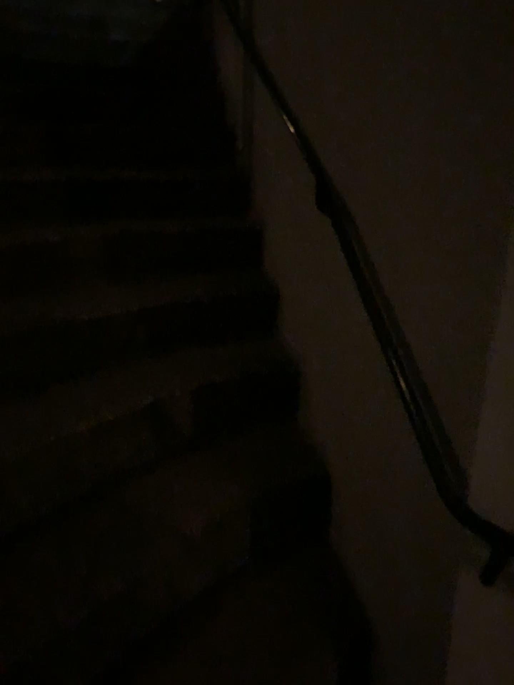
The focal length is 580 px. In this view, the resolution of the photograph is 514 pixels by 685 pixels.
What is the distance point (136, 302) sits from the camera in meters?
1.88

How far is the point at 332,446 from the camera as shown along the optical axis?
1.52 meters

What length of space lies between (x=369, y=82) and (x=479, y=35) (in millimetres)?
394

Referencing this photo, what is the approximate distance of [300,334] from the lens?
1781mm

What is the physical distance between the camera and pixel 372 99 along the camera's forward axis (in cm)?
117

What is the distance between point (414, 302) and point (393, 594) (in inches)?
23.8

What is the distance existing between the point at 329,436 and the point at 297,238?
64 cm

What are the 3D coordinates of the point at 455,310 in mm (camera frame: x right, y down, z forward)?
(308, -38, 894)

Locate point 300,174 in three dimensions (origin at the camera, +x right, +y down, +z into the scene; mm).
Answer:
(137, -503, 1805)

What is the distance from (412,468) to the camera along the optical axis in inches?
42.4

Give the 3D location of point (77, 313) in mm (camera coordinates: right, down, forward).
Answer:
(-536, -66, 1736)

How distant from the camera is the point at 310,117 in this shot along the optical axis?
160 cm

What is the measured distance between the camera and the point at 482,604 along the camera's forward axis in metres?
0.91

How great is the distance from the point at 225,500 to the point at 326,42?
117cm

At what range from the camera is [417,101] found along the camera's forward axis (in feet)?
3.23

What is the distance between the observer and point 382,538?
4.03ft

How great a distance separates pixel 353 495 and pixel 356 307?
46 cm
